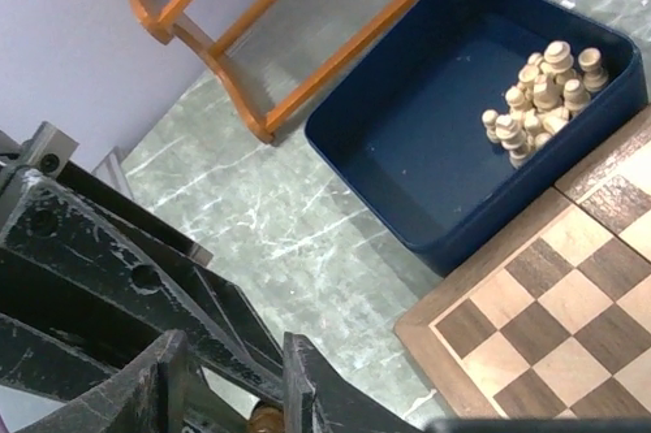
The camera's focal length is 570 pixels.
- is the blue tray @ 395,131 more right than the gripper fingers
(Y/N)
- Y.
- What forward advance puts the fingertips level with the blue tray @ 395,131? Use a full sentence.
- Moving straight along its axis, the tool tip reaches the level of the blue tray @ 395,131 after 13.2 inches.
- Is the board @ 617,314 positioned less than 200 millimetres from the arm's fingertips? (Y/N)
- N.
